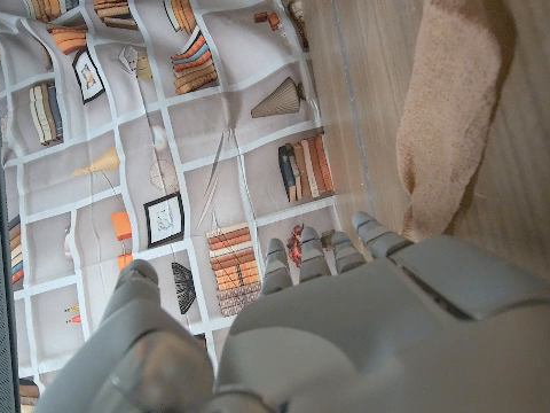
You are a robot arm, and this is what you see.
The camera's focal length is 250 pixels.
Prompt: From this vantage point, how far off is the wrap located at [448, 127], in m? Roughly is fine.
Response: 0.13 m

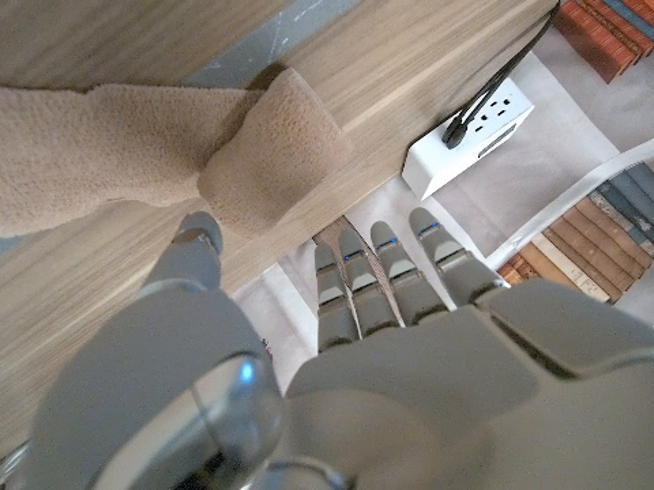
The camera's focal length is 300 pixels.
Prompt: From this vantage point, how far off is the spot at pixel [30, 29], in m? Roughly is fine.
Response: 0.10 m

